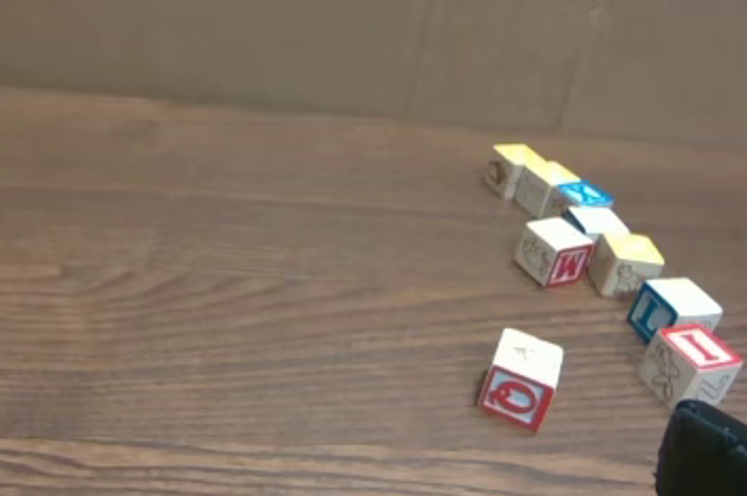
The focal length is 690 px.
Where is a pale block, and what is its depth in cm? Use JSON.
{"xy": [554, 249], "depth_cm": 41.4}
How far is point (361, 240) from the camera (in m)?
0.448
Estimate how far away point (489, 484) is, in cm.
29.2
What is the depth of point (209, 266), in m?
0.405
